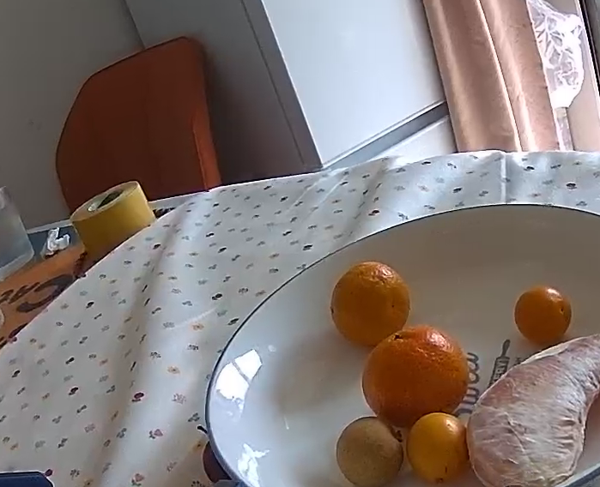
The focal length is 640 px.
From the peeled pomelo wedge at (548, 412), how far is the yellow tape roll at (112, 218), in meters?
0.496 m
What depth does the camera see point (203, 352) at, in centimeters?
38.2 cm
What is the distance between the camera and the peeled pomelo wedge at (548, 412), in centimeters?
20.6 cm
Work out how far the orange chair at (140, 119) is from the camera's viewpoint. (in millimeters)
1265 mm
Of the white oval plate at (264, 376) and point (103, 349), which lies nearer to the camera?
the white oval plate at (264, 376)
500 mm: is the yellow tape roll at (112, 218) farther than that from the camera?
yep
